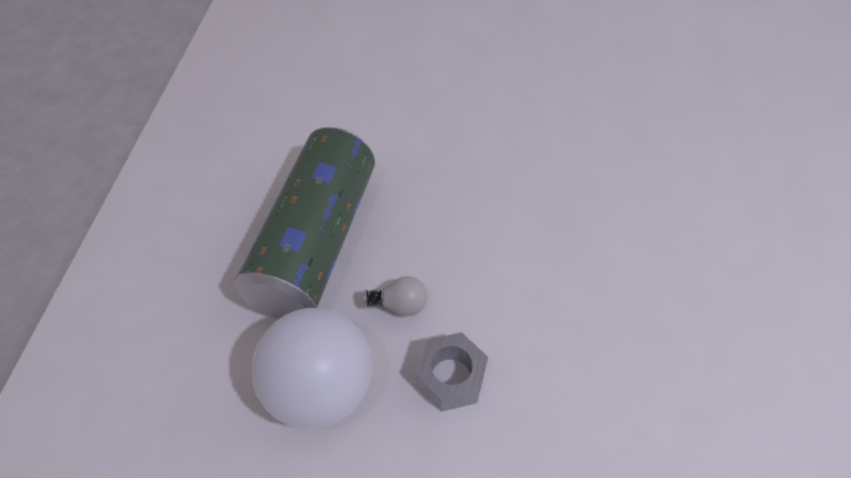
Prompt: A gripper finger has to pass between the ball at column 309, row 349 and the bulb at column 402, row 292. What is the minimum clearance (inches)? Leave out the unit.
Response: 1.0

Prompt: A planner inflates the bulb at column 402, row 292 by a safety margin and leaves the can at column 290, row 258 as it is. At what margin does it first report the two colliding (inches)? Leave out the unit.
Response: 1.0

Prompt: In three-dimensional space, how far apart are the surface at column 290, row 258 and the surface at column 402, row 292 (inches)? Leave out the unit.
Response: 2.8

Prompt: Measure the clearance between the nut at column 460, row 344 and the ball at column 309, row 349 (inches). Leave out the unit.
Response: 1.0

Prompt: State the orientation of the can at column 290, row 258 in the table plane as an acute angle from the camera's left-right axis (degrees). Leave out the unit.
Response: 76

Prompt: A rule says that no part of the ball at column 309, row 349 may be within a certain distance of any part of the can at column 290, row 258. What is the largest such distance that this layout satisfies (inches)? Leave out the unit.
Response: 0.3

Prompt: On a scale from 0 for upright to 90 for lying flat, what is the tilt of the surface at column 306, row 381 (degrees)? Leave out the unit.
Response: 54

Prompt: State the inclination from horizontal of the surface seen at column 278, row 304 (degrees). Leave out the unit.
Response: 90

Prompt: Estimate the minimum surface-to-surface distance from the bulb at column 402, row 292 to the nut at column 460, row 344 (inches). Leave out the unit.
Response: 0.9

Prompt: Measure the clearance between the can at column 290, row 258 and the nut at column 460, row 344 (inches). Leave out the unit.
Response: 2.8

